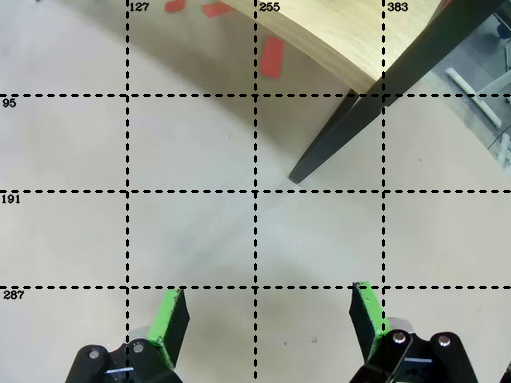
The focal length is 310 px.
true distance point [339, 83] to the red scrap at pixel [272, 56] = 7.3 centimetres
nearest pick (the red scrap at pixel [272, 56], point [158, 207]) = Point [158, 207]
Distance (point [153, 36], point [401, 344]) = 32.7 centimetres
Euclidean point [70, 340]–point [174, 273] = 12.0 centimetres
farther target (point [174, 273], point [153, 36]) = Point [153, 36]
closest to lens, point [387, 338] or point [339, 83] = Point [387, 338]
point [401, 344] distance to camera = 8.6 centimetres
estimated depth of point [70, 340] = 21.7 centimetres
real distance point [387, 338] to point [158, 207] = 20.7 centimetres
